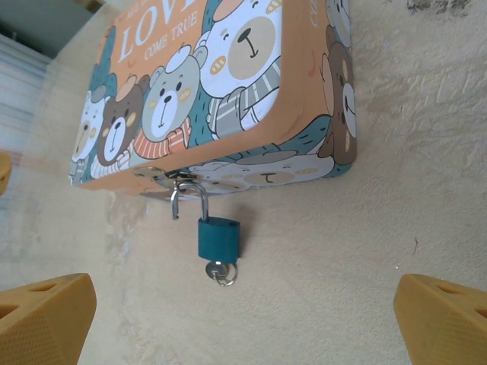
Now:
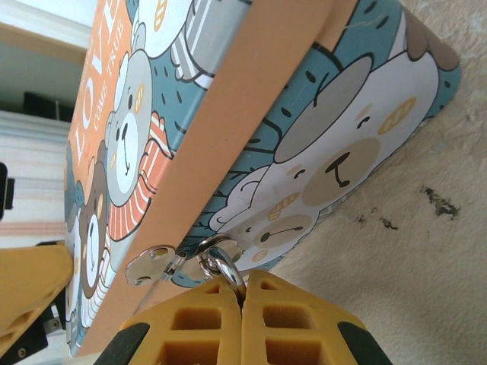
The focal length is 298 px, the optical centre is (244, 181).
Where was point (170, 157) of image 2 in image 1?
moved
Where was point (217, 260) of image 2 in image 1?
moved
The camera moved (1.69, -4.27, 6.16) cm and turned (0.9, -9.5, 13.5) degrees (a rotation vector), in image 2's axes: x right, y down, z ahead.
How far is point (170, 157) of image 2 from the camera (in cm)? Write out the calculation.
In image 1: it moved, so can't triangulate
Estimated depth ≈ 5.6 cm
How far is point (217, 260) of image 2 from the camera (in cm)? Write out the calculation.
In image 1: it moved, so can't triangulate
Estimated depth ≈ 8.6 cm
